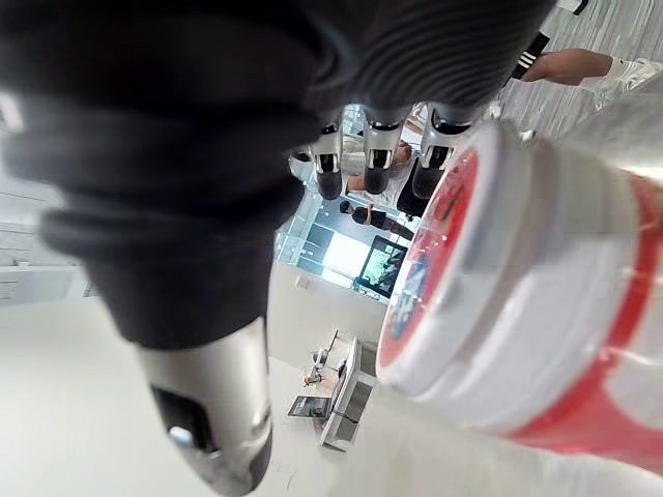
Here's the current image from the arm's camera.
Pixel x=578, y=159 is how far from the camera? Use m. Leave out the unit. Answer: 0.088
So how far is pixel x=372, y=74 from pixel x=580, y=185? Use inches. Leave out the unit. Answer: 2.5
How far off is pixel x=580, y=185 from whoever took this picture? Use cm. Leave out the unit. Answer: 8.3
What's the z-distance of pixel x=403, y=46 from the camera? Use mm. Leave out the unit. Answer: 62
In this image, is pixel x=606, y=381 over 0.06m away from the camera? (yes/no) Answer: Yes.
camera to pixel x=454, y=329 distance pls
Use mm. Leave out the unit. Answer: 87
